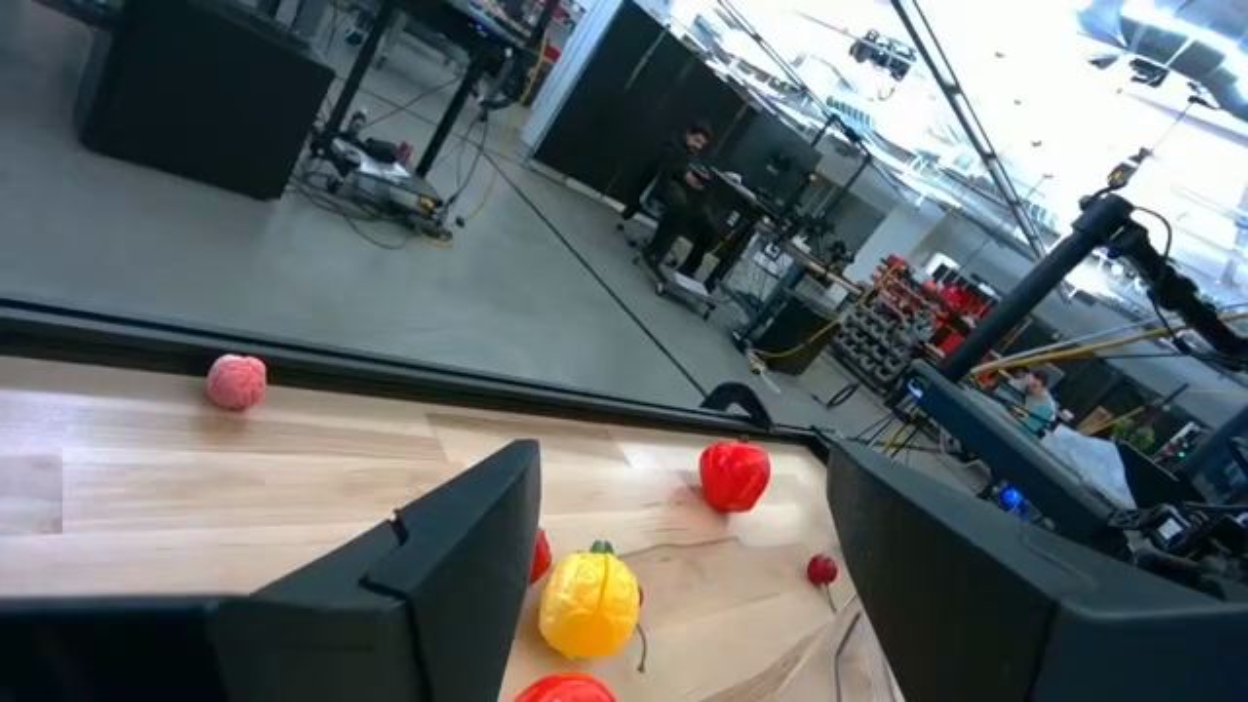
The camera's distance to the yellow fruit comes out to 28 centimeters.
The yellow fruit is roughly 4 centimeters across.
